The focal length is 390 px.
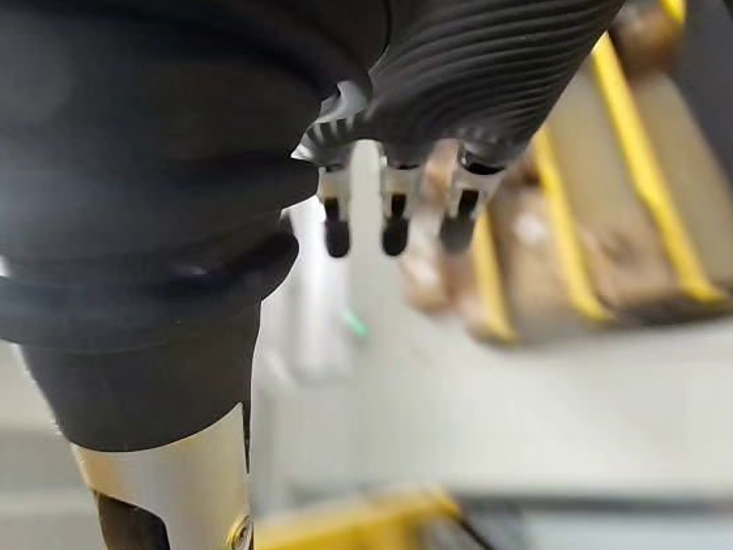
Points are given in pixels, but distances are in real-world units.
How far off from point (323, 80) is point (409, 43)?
2.4 centimetres

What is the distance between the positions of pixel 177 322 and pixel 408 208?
0.132 m

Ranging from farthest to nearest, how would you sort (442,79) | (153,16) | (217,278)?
(442,79) > (217,278) > (153,16)

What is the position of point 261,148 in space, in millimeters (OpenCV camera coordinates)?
(-17, -20, 63)

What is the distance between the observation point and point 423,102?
0.315ft

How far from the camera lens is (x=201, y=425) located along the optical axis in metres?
0.082

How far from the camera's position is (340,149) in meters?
0.125

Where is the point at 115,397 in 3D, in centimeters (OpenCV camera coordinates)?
(-4.6, 2.3, 7.1)

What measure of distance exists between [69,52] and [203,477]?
0.083m

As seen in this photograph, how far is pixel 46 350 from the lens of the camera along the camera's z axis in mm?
64

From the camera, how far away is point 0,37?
0.040 metres

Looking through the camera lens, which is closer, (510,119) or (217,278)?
(217,278)

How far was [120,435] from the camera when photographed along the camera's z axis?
0.245 feet

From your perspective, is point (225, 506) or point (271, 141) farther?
point (225, 506)

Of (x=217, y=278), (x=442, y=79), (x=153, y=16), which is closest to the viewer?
(x=153, y=16)

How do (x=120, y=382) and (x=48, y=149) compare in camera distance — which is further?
(x=120, y=382)

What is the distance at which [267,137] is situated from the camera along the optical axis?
63 millimetres

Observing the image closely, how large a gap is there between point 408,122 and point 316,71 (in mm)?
47

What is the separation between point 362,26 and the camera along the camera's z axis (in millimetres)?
62

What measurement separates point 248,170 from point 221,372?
0.137ft

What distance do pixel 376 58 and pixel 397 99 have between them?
25mm

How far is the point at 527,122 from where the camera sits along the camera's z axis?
0.103m

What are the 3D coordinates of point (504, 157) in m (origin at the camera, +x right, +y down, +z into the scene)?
(0.042, -0.036, 0.125)
